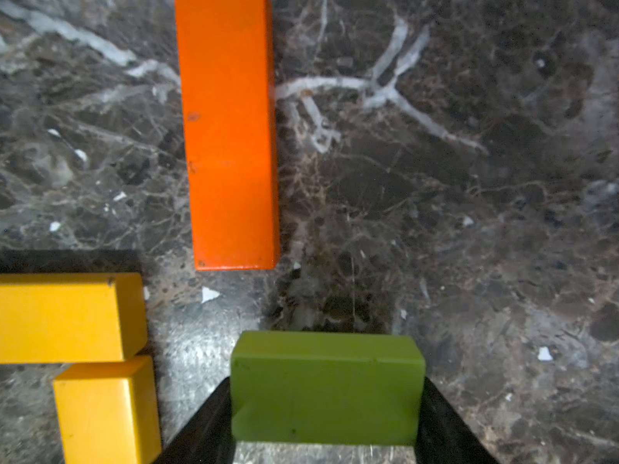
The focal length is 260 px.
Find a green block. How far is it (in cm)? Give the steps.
Location: (326, 386)
Endpoints: (231, 385), (422, 392)
Size in the image = sqrt((422 - 231)**2 + (392 - 385)**2) = 191 px
Real size ~ 6.0 cm
Distance = focal length * real size / size in the image = 260 * 6.0 / 191 = 8.2 cm
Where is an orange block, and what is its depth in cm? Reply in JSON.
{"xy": [231, 132], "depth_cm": 8.9}
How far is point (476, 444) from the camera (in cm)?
6.4
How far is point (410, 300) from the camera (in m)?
0.112
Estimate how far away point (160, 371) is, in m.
0.114
